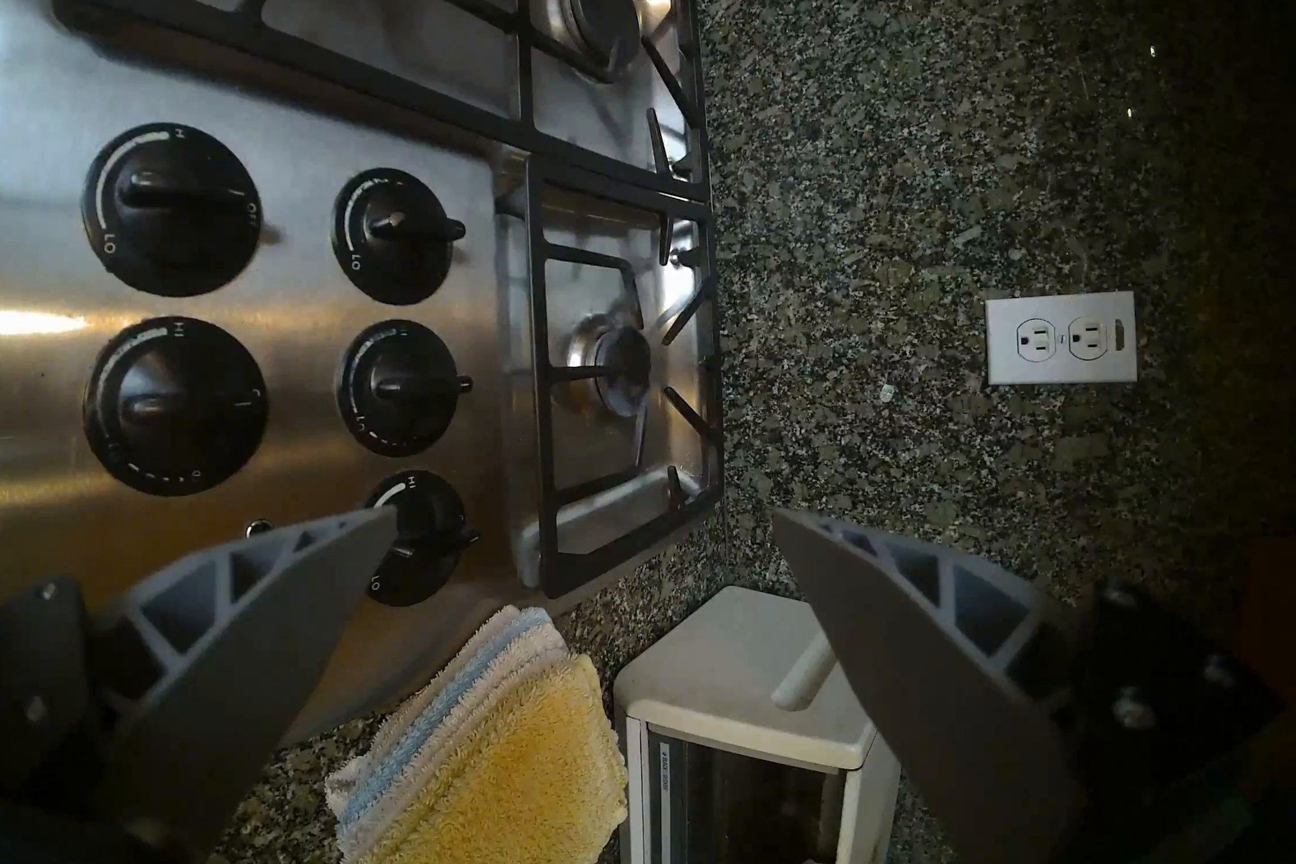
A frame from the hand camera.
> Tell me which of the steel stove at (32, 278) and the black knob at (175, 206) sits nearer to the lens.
the steel stove
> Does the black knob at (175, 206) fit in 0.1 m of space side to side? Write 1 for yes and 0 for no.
1
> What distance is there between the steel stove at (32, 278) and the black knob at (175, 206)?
~5.8 cm
